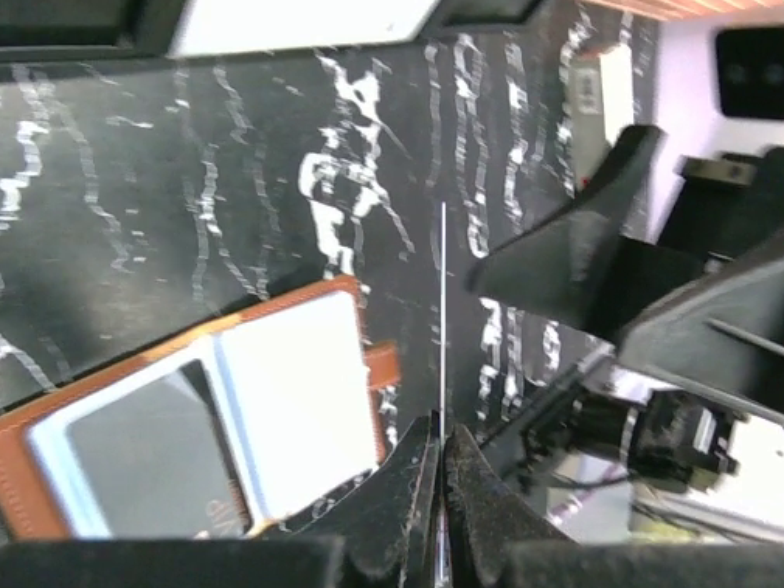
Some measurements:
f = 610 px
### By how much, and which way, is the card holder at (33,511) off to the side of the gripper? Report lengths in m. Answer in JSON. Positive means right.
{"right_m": -0.131}

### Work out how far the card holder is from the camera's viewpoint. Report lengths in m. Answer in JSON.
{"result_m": 0.192}

